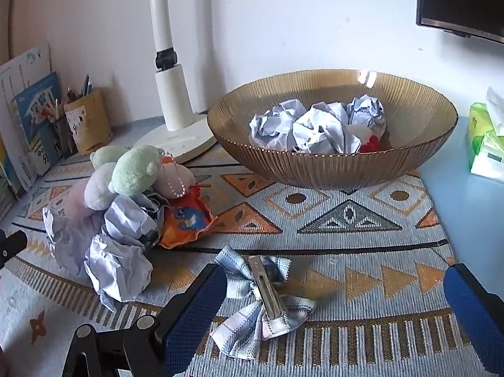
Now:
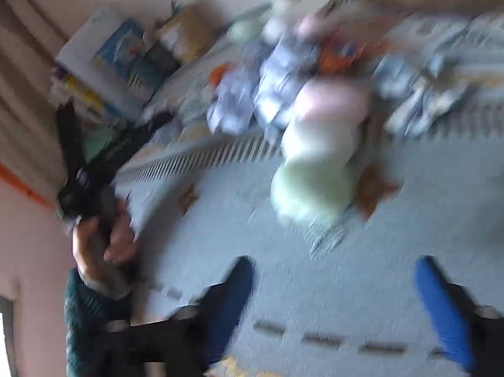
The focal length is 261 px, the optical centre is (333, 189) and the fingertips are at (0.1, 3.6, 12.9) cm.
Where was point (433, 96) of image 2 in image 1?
[268, 313]
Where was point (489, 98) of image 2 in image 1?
[346, 313]
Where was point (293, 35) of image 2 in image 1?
[137, 191]
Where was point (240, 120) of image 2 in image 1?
[80, 270]
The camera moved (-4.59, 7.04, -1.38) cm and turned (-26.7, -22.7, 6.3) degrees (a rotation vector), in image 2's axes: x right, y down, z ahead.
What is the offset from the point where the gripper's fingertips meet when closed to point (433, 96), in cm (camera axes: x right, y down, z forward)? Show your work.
Same point in image 1: (268, 313)
Lens distortion: too large to triangulate
Depth: about 17.5 cm
Right of the camera: about 7.4 cm
Down from the camera: about -6.9 cm
From the fingertips = (right, down, depth) - fingertips = (7.4, -6.9, 17.5) - (0.1, 3.6, 12.9) = (7.3, -10.5, 4.6) cm
Between the fingers? no
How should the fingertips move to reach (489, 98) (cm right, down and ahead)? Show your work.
Same point in image 1: (346, 313)
Lens distortion: too large to triangulate
Depth: about 16.7 cm
Right of the camera: about 12.1 cm
Down from the camera: about -7.1 cm
From the fingertips = (right, down, depth) - fingertips = (12.1, -7.1, 16.7) - (0.1, 3.6, 12.9) = (12.0, -10.7, 3.8) cm
Between the fingers? no
